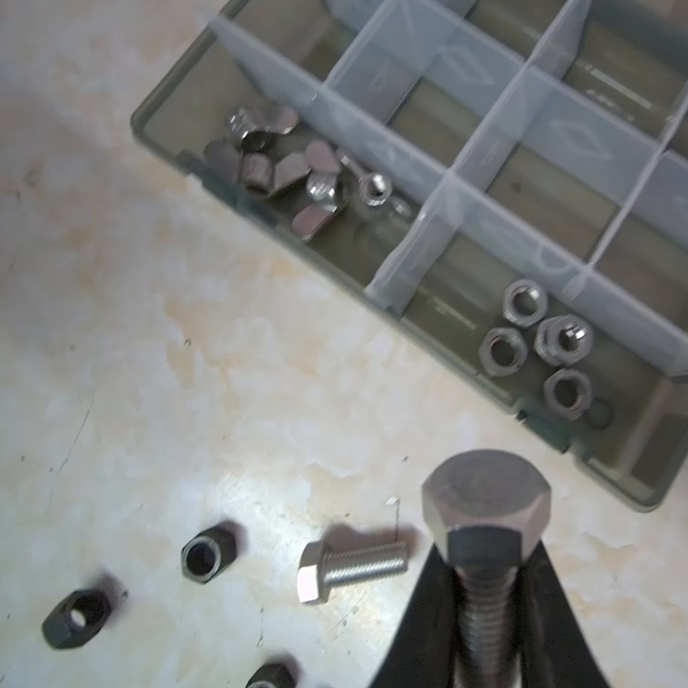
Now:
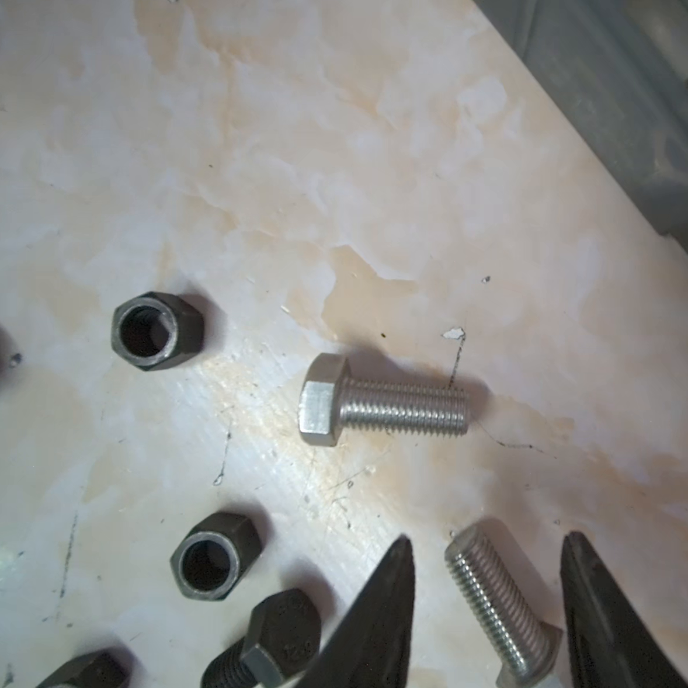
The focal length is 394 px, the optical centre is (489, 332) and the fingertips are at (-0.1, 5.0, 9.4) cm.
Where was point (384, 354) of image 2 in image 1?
[350, 527]
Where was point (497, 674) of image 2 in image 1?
out of view
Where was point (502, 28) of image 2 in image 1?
[380, 307]
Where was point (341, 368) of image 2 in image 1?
[321, 550]
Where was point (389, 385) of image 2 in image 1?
[354, 551]
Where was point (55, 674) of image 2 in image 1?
out of view
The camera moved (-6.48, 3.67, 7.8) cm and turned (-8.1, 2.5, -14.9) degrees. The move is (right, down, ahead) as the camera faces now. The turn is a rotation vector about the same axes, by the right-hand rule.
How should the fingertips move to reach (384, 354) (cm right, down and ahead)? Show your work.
In image 1: (350, 527)
Lens distortion: small
With the camera's turn undone = (350, 527) rotated by (8.1, -2.5, 14.9) degrees = (301, 423)
Disparity in x = 301 - 384 = -83 px
Pixels from centre = 301 - 489 = -188 px
Depth = (focal length · move right - pixels from centre · move ahead) / disparity = (394 · (-6.48) - (-188) · 7.8) / (-83) = (-2553.12 - (-1466.4)) / (-83) = -1086.72 / (-83) = 13.1 cm
Right of the camera = (x - centre x) · depth / focal length = (384 - 489) · 13.1 / 394 = -3.5 cm
Down from the camera = (y - centre y) · depth / focal length = (354 - 332) · 13.1 / 394 = 0.7 cm
From the fingertips = (right, down, depth) - fingertips = (-3.5, 0.7, 13.1) - (-0.1, 5.0, 9.4) = (-3.4, -4.3, 3.7) cm
Between the fingers? no
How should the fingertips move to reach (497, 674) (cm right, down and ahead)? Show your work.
In image 1: out of view, so can't triangulate
Estimated depth ≈ 13.7 cm
Right of the camera ≈ 0.3 cm
Down from the camera ≈ 11.2 cm
From the fingertips = (right, down, depth) - fingertips = (0.3, 11.2, 13.7) - (-0.1, 5.0, 9.4) = (0.4, 6.2, 4.3) cm
Between the fingers? no
